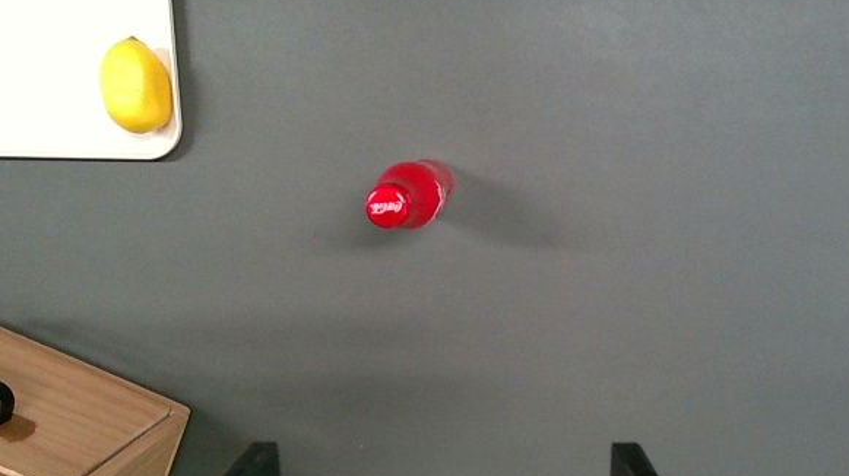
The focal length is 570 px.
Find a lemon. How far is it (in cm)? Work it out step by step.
Position in the image: (135, 78)
Endpoints: (124, 40), (147, 132)
Span in the image = √((147 - 124)² + (132 - 40)²) = 95 px
Physical span ≈ 8.0 cm
Depth = focal length × physical span / span in the image = 570 × 8.0 / 95 = 48.0 cm
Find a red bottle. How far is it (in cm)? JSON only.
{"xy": [411, 193], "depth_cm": 37.0}
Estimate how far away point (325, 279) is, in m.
0.568
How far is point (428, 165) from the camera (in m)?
0.480
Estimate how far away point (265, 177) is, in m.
0.549
